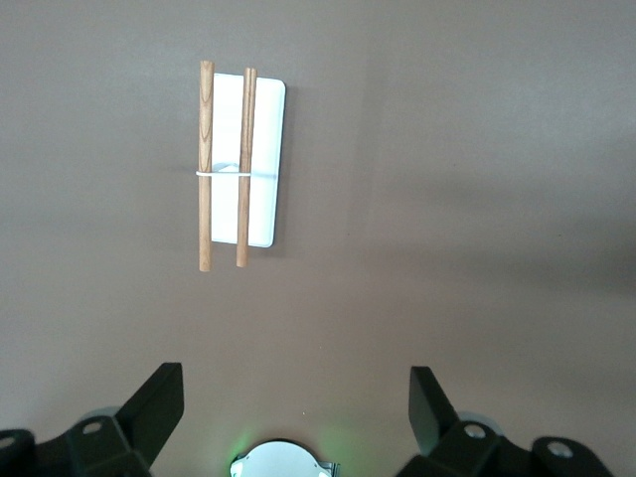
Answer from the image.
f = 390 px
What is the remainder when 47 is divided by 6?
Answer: The remainder is 5
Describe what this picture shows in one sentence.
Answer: A white rounded rectangular object with two wooden rods across it rests on a plain grey-brown surface, with black gripper parts at the bottom corners and a white rounded part between them.
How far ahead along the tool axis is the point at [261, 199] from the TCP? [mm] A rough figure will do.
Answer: 412
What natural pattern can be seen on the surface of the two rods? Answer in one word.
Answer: Woodgrain
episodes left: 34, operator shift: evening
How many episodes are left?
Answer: 34 episodes
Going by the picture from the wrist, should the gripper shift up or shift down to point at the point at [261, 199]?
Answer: up
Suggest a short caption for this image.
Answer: White object with two wooden rods
